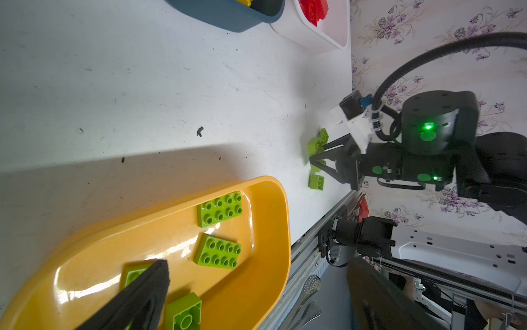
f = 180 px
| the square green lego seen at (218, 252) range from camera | 24.1 cm. |
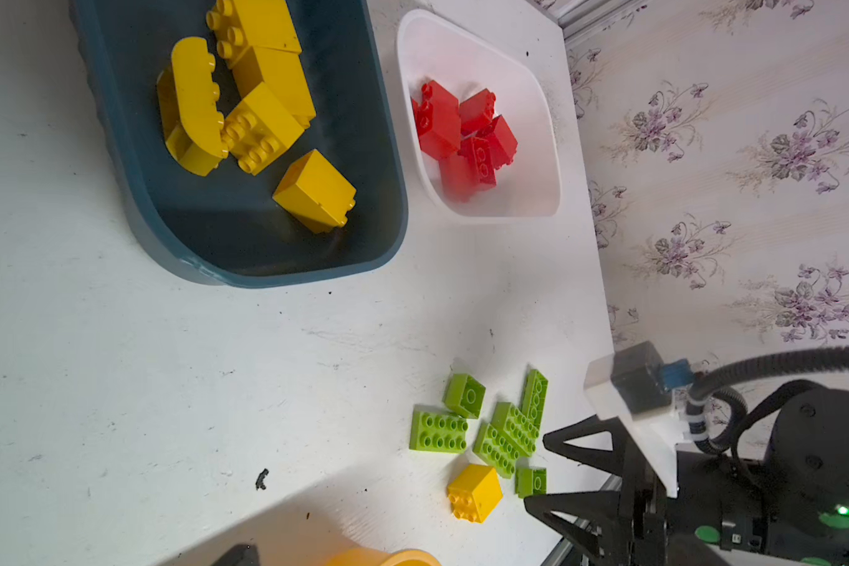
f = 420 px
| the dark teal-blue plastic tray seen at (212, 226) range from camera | 26.0 cm. |
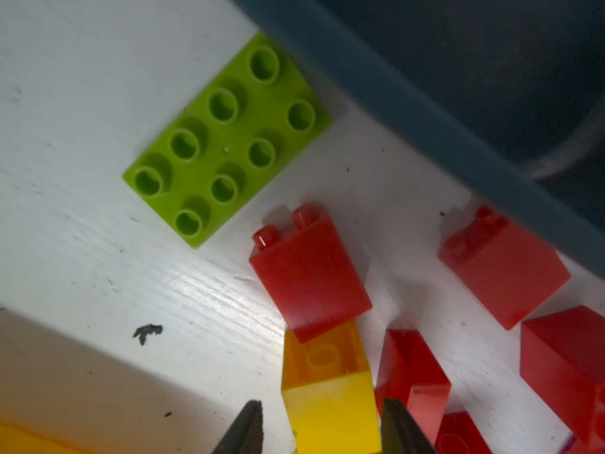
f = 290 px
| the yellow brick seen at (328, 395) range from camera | 9.8 cm. |
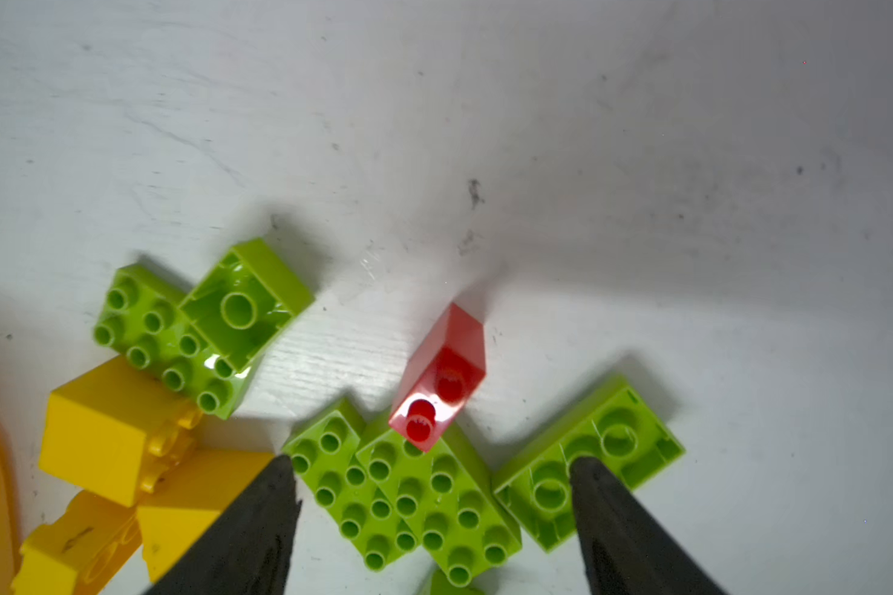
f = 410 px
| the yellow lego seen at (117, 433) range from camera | 14.8 cm. |
